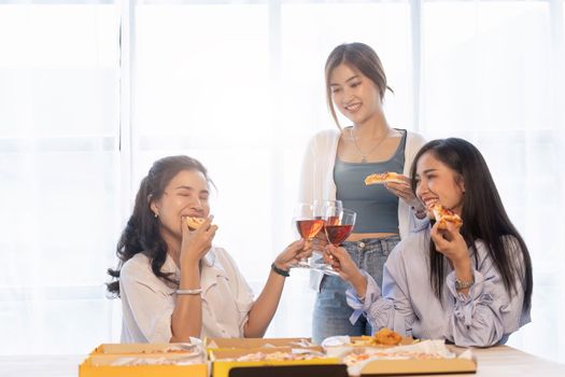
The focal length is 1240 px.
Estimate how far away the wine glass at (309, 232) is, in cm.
359.3
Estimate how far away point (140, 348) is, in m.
2.979
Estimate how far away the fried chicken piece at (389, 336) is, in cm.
299.9
